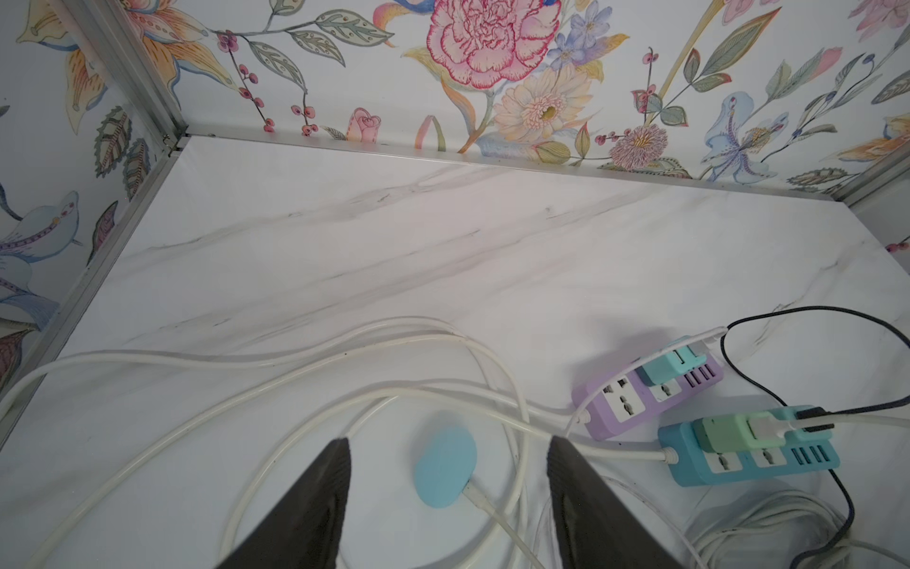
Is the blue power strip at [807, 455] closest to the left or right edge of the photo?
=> Right
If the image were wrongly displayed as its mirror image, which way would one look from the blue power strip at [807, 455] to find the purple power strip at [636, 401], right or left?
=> Right
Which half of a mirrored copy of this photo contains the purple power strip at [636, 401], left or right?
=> Left
